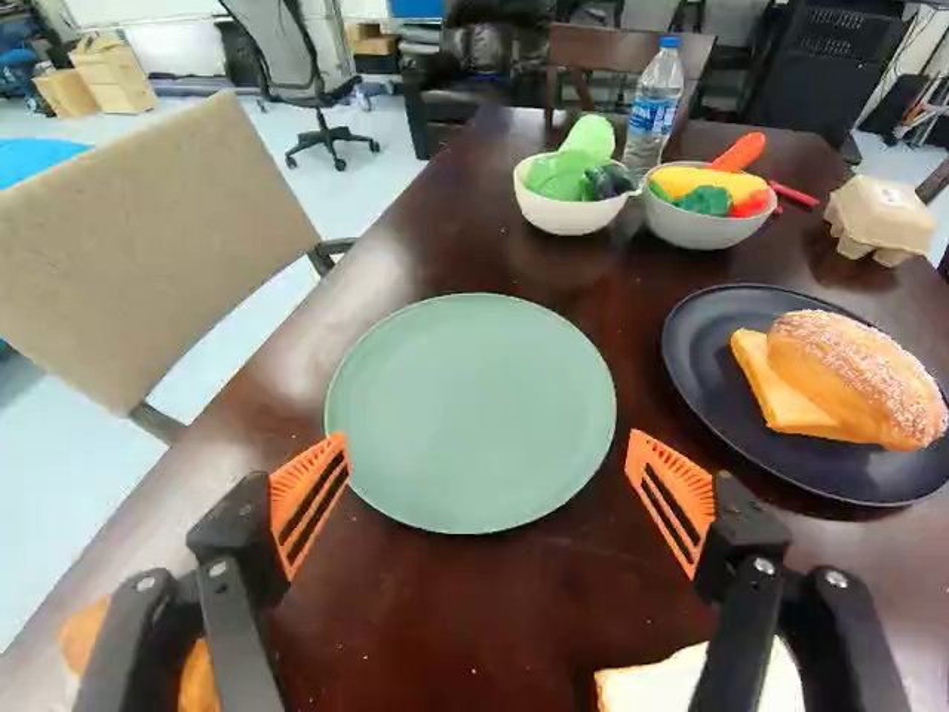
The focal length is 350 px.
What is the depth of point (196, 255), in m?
0.512
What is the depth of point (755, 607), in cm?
9.3
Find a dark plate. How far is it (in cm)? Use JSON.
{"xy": [871, 475], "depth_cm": 27.4}
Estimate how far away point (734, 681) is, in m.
0.077
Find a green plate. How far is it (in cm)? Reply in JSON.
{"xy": [472, 401], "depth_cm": 32.8}
